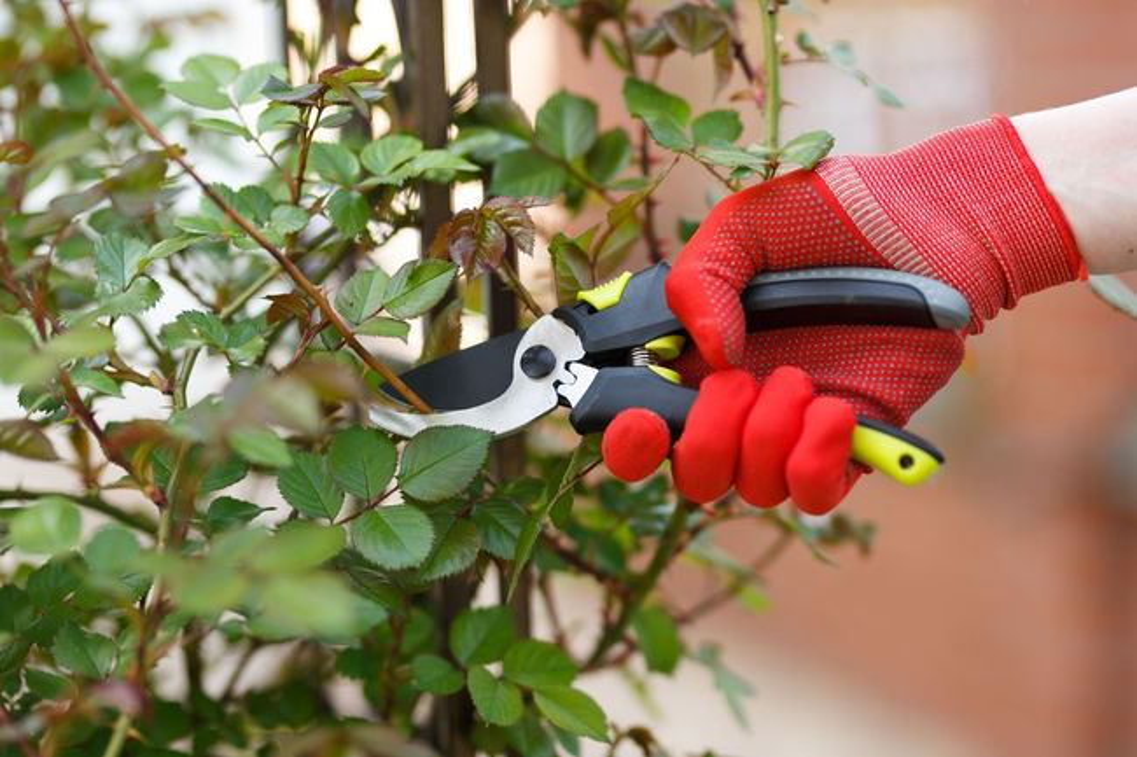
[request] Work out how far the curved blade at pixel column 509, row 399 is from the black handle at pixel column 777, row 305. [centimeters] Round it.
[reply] About 10 cm.
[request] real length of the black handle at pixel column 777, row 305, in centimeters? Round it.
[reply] About 13 cm.
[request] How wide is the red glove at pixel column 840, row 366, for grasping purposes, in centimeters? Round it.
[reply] About 9 cm.
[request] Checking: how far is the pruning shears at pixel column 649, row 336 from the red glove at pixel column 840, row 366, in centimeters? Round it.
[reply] About 7 cm.
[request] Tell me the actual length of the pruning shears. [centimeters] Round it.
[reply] About 21 cm.
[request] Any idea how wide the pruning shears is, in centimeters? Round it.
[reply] About 6 cm.
